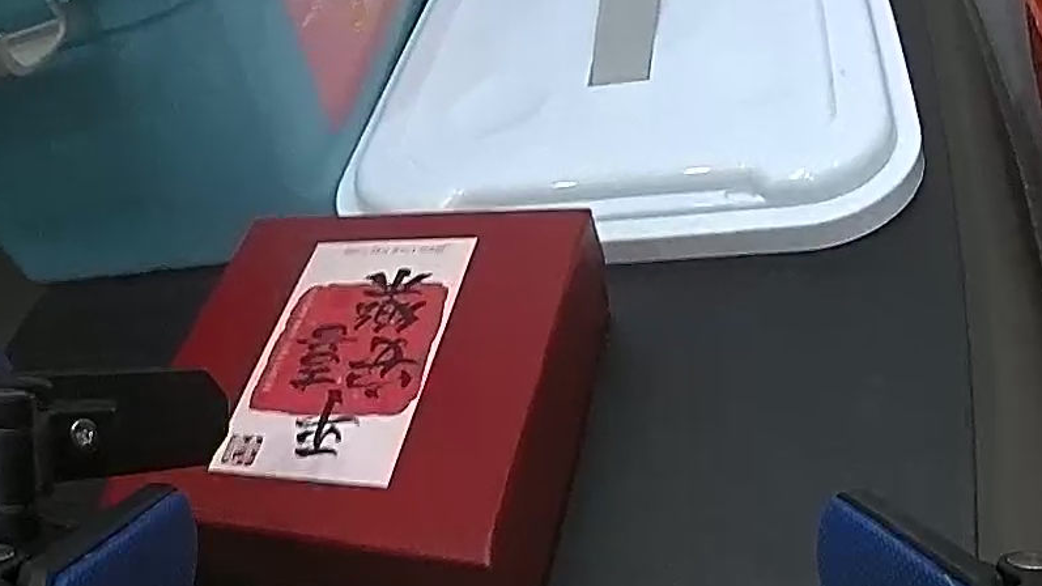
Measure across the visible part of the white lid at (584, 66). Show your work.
Actual size ≈ 19.6 cm
Edge pixels: (390, 80), (902, 44)
Apparent size = √((902 - 390)² + (80 - 44)²) = 513 px
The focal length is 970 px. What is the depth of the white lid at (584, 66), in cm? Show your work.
Depth = focal length · actual size / apparent size = 970 · 19.6 / 513 = 37.1 cm
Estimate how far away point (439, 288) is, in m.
0.25
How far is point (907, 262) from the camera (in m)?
0.27
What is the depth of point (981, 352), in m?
0.30
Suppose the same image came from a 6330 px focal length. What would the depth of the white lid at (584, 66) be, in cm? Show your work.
Depth = focal length · actual size / apparent size = 6330 · 19.6 / 513 = 241.8 cm
